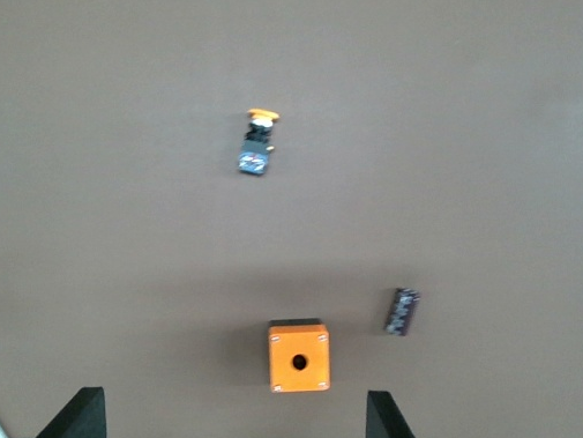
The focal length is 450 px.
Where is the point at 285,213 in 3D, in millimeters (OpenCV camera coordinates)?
(-8, -7, 609)

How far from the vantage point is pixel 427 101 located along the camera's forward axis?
0.613 metres

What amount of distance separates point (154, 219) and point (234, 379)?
0.827ft

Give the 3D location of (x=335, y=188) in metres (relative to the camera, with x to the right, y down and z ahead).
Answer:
(0.059, -0.040, 0.612)

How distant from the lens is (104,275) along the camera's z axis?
1.959ft

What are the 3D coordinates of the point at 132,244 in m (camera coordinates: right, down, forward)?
(-0.217, 0.035, 0.597)

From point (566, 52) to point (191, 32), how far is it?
49.9 centimetres

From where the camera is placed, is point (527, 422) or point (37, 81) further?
point (527, 422)

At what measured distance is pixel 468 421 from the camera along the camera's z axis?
0.648 meters

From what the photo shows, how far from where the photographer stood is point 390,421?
12.5 cm

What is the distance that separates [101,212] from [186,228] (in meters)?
0.117

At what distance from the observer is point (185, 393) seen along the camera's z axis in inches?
24.26

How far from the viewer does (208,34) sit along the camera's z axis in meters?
0.587

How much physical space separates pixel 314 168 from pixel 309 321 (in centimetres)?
21.0

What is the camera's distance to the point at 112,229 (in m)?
0.594

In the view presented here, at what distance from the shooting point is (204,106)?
23.33 inches

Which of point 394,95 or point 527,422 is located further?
point 527,422

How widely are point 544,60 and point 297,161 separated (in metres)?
0.357

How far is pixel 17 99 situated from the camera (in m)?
0.574

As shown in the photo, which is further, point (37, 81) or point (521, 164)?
point (521, 164)

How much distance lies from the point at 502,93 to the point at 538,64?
6.0cm
